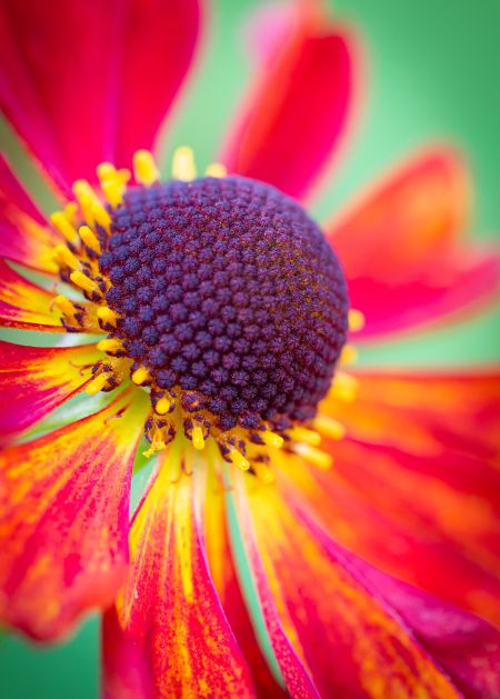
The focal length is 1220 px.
Prompt: Compare the orange petal at 171,606 with the red petal at 295,108: which one is closer to the camera?
Response: The orange petal is closer to the camera.

